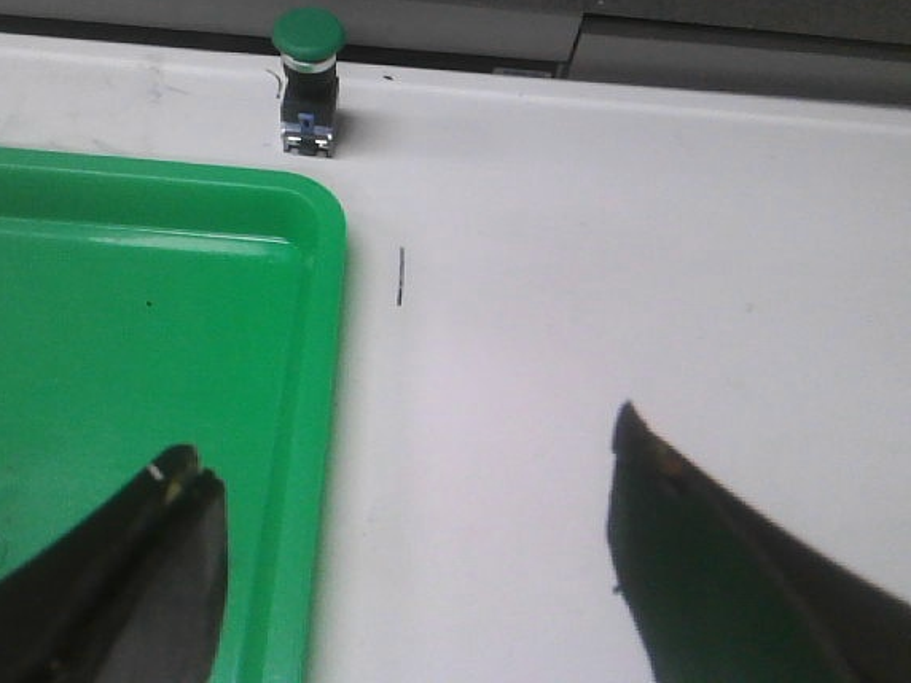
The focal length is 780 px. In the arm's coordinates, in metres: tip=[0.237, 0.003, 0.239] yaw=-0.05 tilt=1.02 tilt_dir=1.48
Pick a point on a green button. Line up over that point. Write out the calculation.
Green button: at (308, 34)
Where the gripper would land: below the picture
Offset right in the picture ≈ -0.042 m
Offset up in the picture ≈ 0.303 m
Picture right, in the arm's axes = (cos(yaw), sin(yaw)) = (cos(-0.05), sin(-0.05)) = (0.999, -0.050)
Picture up, in the arm's axes = (-sin(yaw), cos(yaw)) = (0.050, 0.999)
Move = offset right · picture right + offset up · picture up = -0.042 · (0.999, -0.050) + 0.303 · (0.050, 0.999) = (-0.027, 0.305) m
Goal = tip + move = (0.237, 0.003) + (-0.027, 0.305) = (0.210, 0.308) m
Distance to move = √((-0.027)² + 0.305²) = 0.306 m
Lined up already (within 0.02 m)? 0.306 ≥ 0.02, so no
